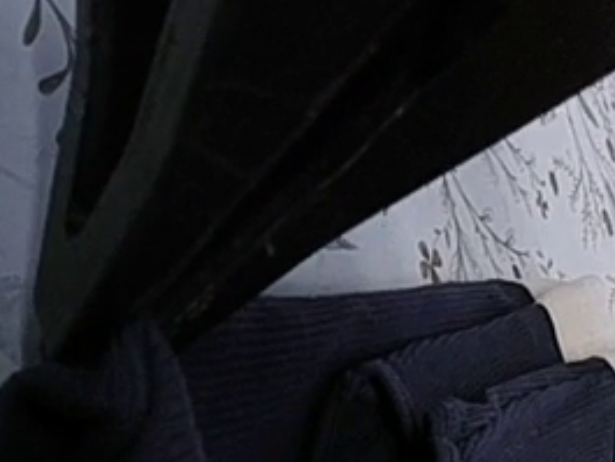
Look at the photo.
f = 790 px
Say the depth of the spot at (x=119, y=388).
8.6 cm
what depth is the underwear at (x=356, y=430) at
15.9 cm
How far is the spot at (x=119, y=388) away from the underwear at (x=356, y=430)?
8.3 cm
